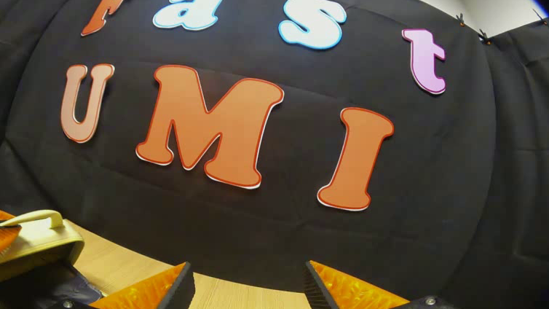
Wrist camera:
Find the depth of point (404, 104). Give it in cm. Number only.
60.1
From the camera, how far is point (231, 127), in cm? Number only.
57.5
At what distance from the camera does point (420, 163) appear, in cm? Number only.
60.7
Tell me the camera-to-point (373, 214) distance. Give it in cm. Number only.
60.5
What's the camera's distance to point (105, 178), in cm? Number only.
57.7
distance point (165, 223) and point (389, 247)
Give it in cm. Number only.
68.3
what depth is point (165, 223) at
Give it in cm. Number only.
59.0
